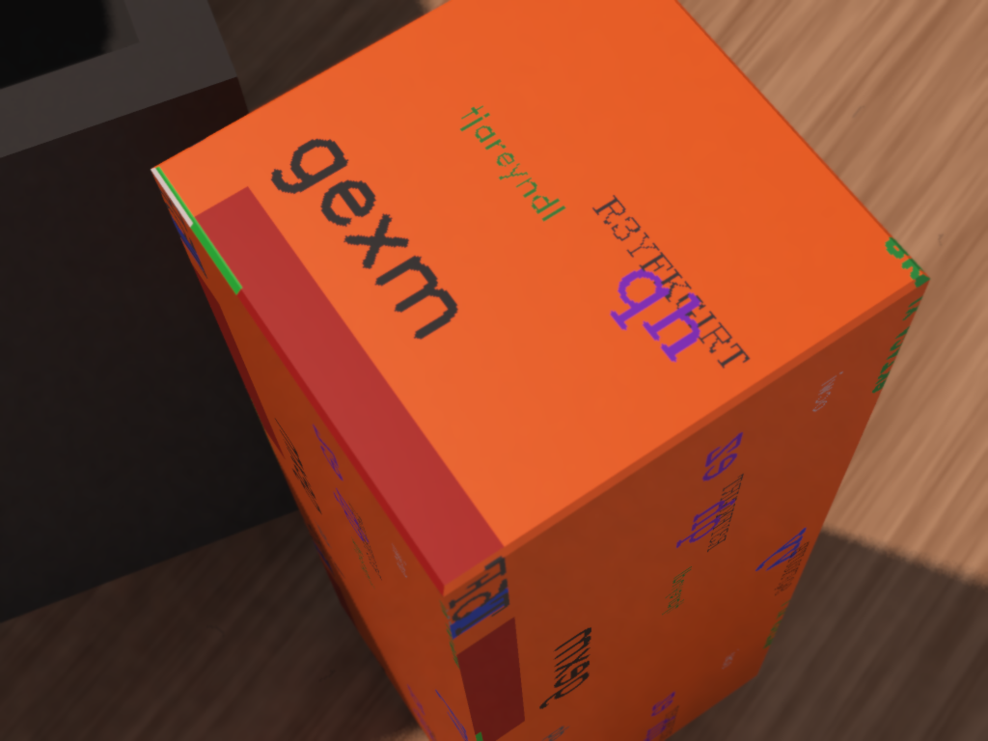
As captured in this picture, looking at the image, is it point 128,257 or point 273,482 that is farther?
point 273,482

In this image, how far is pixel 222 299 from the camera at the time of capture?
21.6 centimetres

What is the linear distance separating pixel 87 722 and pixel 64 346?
0.400ft

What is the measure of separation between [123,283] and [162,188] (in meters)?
0.07

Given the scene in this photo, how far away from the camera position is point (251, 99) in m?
0.44

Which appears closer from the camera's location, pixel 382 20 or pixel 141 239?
pixel 141 239

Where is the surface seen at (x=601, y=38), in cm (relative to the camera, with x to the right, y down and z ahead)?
(1.4, -4.4, 20.9)

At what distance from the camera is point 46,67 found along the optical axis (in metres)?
0.45

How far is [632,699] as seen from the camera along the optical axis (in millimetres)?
298

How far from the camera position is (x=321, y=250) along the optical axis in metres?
0.20

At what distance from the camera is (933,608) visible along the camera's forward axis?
0.37m

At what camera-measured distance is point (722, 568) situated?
0.25 meters

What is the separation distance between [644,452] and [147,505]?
0.643 feet

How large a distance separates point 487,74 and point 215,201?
1.53 inches

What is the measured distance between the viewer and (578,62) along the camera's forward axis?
0.682 feet

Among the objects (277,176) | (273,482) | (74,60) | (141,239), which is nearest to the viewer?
(277,176)

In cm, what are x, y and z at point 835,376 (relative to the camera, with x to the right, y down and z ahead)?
(4.3, 0.1, 20.3)

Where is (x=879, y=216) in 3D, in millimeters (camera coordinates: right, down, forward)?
(101, -40, 418)

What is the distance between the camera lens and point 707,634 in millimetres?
291

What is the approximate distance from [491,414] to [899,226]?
0.842 feet

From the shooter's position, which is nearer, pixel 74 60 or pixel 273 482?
pixel 273 482

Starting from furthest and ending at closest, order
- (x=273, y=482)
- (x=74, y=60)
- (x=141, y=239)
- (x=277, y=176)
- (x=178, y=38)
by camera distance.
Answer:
(x=74, y=60), (x=273, y=482), (x=141, y=239), (x=178, y=38), (x=277, y=176)

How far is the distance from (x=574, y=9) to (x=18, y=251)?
10.1 cm
